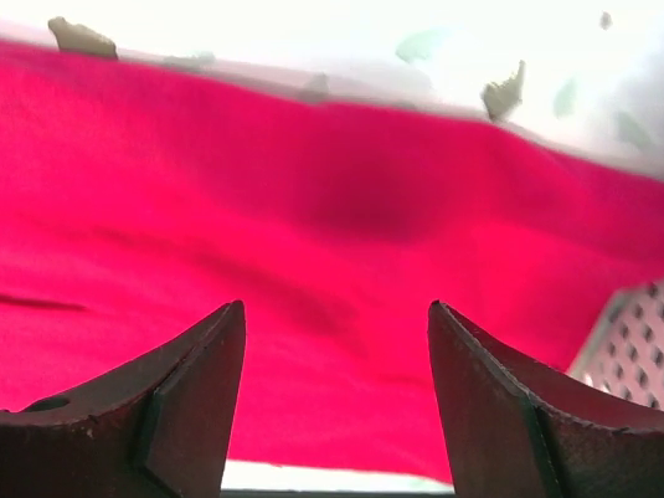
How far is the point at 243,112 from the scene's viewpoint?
154mm

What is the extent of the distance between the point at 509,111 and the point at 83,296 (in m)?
0.179

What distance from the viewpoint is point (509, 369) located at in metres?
0.090

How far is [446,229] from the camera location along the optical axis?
18.2 centimetres

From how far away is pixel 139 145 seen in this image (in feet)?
0.525

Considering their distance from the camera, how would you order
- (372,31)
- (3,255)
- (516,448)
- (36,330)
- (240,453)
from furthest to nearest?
(240,453) → (36,330) → (3,255) → (372,31) → (516,448)

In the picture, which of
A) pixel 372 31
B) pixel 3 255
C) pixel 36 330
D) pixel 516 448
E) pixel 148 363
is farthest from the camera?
pixel 36 330

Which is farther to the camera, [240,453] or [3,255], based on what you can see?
[240,453]

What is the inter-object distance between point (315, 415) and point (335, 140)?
0.514ft

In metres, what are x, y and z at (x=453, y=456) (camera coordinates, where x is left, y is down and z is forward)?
(-0.029, 0.050, 0.116)

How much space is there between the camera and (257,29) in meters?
0.142

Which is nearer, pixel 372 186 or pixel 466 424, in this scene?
pixel 466 424

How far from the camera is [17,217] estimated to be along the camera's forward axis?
0.178 m

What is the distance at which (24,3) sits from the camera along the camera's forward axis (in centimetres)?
13.8

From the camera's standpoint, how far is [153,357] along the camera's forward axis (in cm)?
10.0

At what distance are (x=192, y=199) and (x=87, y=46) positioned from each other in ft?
0.184

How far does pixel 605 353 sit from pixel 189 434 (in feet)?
0.594

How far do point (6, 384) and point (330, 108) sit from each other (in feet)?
0.703

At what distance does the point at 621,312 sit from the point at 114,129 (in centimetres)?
20.4

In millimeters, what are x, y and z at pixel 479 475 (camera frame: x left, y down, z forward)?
(-29, 44, 94)

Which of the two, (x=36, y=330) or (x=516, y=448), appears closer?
(x=516, y=448)

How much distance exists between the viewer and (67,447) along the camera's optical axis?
5.3 cm

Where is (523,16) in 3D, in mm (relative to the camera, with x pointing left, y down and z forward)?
(-55, -66, 138)
